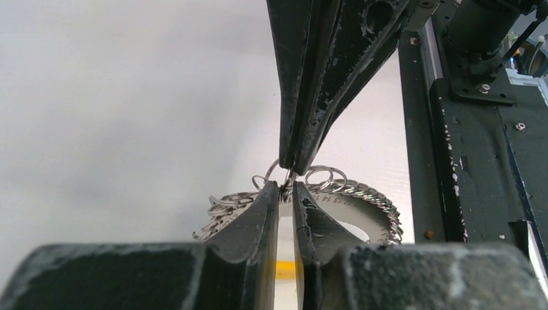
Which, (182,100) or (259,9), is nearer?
(182,100)

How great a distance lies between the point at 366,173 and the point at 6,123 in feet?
1.125

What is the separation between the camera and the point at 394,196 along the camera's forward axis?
0.268 meters

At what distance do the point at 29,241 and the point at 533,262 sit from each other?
0.386 meters

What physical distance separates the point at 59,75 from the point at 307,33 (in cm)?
35.0

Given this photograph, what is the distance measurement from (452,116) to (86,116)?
0.368m

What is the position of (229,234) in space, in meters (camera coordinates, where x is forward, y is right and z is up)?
(0.086, -0.012, -0.022)

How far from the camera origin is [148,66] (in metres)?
0.358

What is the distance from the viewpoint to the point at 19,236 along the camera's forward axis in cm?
24.7

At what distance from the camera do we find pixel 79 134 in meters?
0.303

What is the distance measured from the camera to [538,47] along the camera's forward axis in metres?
0.376

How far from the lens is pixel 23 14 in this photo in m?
0.410

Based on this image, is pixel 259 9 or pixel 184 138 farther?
pixel 259 9

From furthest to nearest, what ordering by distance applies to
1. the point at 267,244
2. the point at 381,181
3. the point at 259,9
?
the point at 259,9
the point at 381,181
the point at 267,244

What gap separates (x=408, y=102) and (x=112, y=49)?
0.348 m

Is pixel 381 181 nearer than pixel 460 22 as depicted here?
Yes

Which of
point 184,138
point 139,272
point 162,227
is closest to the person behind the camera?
point 139,272

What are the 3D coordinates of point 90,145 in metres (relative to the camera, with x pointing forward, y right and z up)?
(0.295, -0.168, 0.009)

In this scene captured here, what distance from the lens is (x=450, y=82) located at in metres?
0.332

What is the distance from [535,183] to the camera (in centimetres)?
26.9

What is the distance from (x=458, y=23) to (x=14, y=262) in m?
0.472

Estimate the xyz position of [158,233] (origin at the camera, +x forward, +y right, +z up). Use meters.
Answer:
(0.248, -0.089, -0.061)

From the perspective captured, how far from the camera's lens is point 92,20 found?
40.6cm
